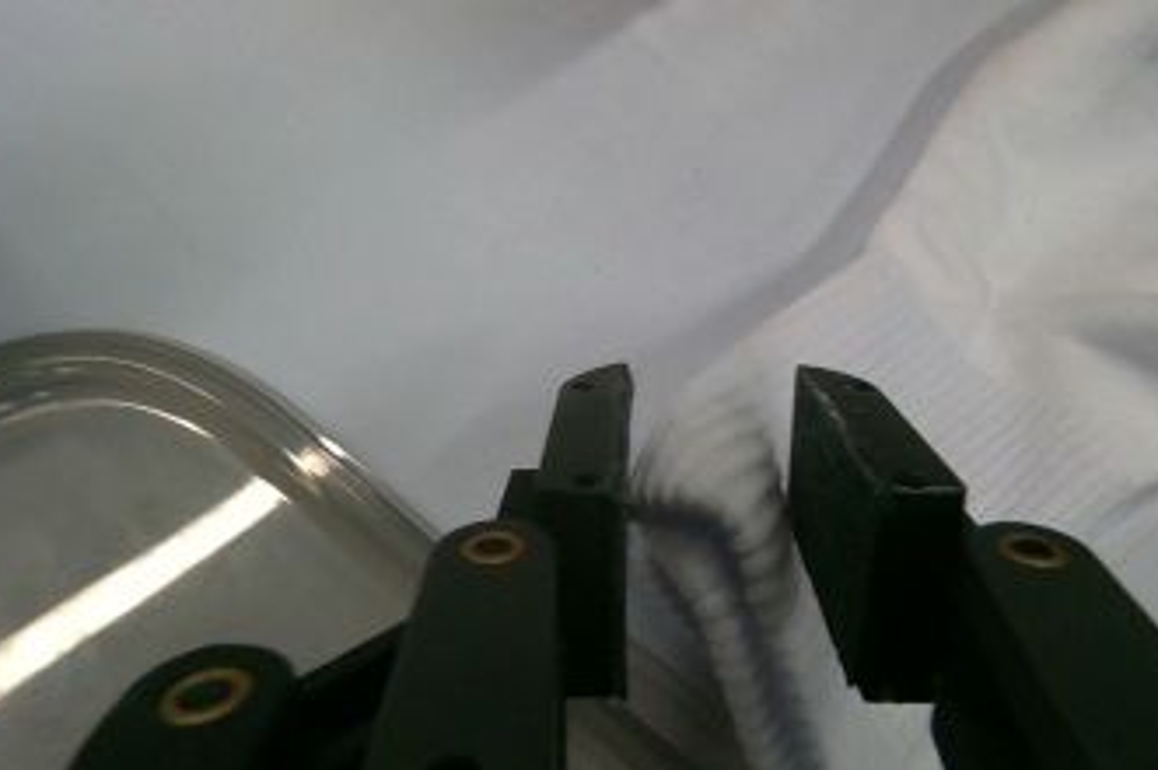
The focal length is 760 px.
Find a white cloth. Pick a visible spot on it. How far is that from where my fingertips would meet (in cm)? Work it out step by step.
Where the fingertips would meet: pixel (705, 463), depth ≈ 11.2 cm
White cloth: pixel (1037, 306), depth ≈ 17.0 cm
Forward = object depth - fingertip depth = 17.0 - 11.2 = 5.8 cm
Right of the fingertips ≈ 8.0 cm
Down from the fingertips ≈ -3.2 cm
Total distance = √(forward² + right² + down²) = √(5.8² + 8.0² + (-3.2)²) = 10.4 cm
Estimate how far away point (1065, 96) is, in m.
0.196
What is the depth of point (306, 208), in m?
0.137
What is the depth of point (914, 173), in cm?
17.8
